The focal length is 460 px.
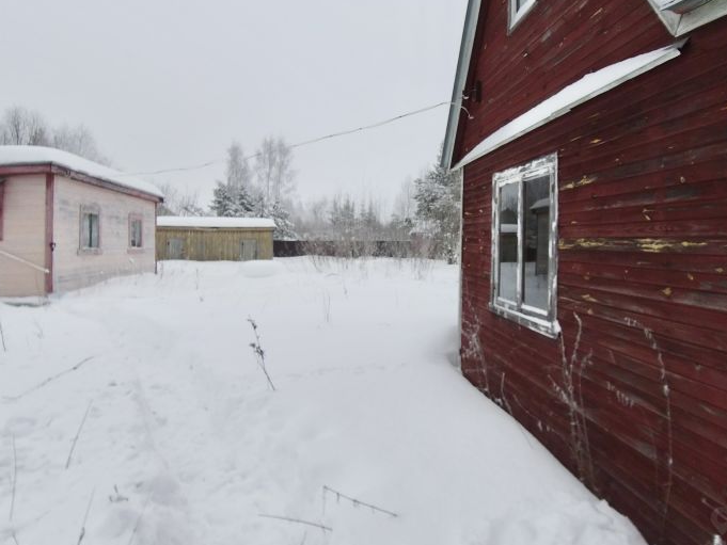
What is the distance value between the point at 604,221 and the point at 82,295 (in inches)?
491

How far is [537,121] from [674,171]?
5.19ft

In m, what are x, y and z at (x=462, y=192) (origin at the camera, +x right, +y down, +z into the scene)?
(1.58, -1.26, 6.80)

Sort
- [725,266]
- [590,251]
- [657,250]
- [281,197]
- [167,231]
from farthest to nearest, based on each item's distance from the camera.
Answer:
1. [281,197]
2. [167,231]
3. [590,251]
4. [657,250]
5. [725,266]

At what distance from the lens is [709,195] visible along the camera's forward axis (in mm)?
2250

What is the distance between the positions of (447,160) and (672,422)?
582cm

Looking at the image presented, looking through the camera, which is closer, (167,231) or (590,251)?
(590,251)

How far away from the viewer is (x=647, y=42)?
8.80 ft

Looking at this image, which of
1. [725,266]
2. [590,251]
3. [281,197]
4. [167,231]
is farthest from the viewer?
[281,197]

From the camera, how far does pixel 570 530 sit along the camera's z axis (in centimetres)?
296

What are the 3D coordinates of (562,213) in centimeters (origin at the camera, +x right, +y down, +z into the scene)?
(176, -53, 381)

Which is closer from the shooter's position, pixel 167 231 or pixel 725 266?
pixel 725 266

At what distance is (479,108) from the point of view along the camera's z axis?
6.16 m

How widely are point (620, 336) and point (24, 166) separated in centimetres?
1275

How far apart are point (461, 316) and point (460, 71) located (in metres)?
3.69

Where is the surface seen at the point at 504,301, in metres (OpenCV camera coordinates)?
(1.65, 0.30, 5.14)

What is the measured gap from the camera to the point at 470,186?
6.42 m

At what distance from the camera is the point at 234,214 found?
37453 mm

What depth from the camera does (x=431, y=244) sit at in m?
24.6

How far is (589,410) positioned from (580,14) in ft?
10.5

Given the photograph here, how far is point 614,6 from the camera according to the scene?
3021 mm

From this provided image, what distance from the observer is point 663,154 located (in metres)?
2.56

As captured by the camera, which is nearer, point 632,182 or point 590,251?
point 632,182
